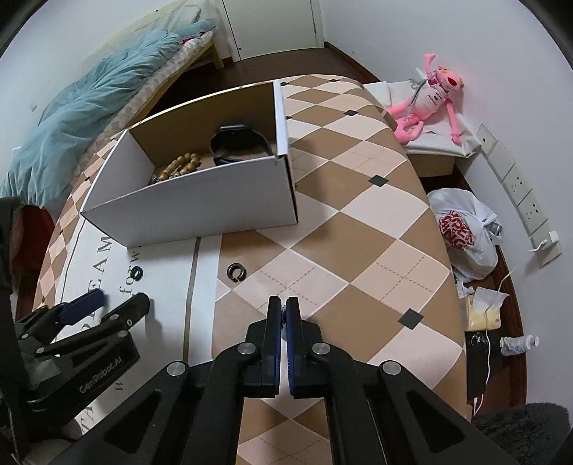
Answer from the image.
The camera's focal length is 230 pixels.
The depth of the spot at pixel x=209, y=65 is 175.7 cm.
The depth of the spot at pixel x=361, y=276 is 14.8 cm.
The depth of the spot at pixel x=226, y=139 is 21.5 cm.
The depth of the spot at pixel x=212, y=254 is 17.4 cm.
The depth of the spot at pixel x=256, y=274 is 16.0 cm.
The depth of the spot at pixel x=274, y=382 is 6.5 cm.
